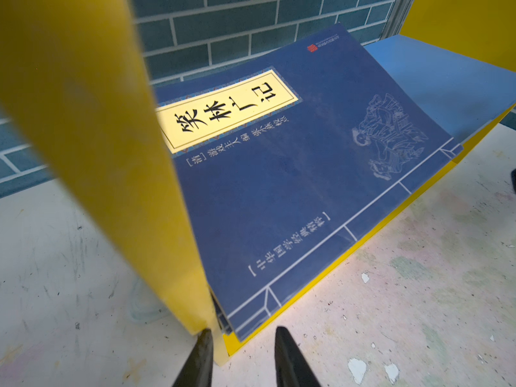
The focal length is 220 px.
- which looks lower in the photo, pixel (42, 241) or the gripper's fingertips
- the gripper's fingertips
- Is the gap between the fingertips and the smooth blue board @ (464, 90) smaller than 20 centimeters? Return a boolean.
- false
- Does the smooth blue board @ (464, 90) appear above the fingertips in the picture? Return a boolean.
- true
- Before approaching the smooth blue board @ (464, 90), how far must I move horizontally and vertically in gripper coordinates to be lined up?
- right 27.8 centimeters and up 9.2 centimeters
